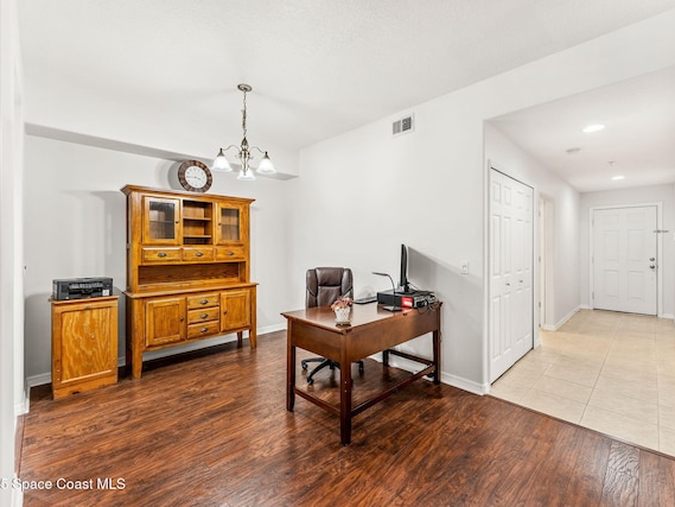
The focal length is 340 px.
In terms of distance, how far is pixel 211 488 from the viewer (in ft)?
6.13

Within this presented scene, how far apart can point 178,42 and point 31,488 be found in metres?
2.87

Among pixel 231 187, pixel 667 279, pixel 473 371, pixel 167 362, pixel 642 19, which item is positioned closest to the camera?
pixel 642 19

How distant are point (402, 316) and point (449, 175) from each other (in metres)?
1.42

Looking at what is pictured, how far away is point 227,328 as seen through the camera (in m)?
4.05

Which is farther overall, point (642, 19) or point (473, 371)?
point (473, 371)

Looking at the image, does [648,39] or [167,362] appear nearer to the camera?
[648,39]

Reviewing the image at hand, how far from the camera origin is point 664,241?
5867 mm

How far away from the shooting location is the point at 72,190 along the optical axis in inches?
138

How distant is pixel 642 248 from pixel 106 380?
841 cm

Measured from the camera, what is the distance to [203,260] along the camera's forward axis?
13.1 feet

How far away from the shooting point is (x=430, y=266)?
130 inches

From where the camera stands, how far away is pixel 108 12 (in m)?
2.10

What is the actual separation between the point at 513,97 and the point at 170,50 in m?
2.69

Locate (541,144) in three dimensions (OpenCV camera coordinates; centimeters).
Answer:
(223, -119, 361)

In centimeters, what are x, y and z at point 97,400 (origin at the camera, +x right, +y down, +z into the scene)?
(-204, 125, 290)

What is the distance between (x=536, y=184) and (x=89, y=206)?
17.1 ft

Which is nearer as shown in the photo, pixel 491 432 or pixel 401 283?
pixel 491 432

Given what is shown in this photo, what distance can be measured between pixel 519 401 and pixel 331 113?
10.9ft

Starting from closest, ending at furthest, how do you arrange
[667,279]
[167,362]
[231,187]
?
[167,362] < [231,187] < [667,279]

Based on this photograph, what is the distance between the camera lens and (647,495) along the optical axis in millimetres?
1760

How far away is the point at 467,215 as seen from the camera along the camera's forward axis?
3021 millimetres

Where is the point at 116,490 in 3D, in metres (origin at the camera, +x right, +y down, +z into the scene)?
(-1.20, 1.30, 1.85)
